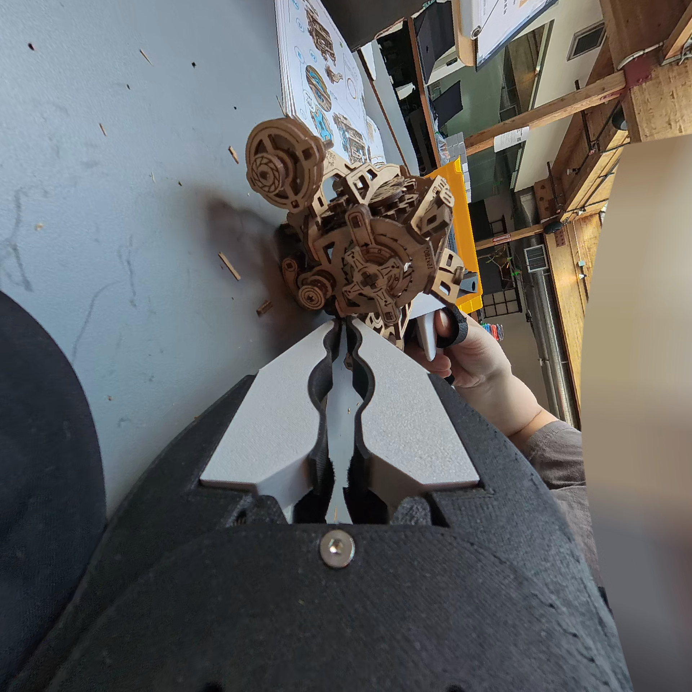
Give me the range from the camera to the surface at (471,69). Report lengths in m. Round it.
4.48 m
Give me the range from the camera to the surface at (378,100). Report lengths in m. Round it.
0.46 m
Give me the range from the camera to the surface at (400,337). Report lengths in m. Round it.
0.16 m
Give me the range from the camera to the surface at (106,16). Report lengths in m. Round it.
0.09 m
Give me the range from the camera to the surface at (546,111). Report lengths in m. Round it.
3.80 m
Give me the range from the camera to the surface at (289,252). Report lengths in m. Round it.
0.16 m
